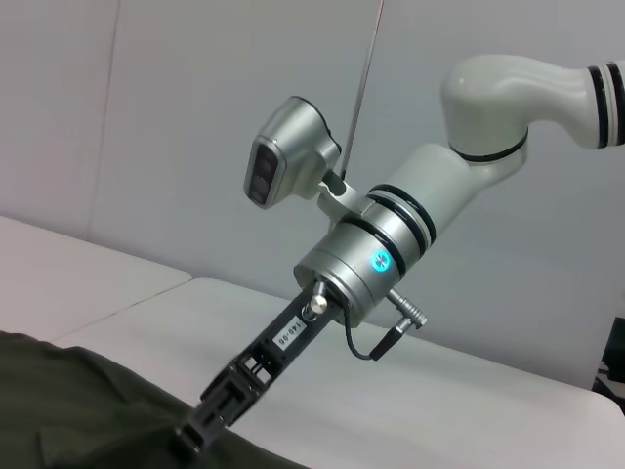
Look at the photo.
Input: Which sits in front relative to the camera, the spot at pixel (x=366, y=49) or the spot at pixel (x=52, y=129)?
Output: The spot at pixel (x=366, y=49).
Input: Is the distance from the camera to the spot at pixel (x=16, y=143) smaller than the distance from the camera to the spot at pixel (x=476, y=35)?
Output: No.
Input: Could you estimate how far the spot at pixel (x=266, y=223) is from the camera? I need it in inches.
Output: 33.5 inches.
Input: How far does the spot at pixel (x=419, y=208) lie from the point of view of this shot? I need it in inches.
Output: 17.0 inches.
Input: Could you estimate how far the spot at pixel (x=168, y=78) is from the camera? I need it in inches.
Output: 33.7 inches.
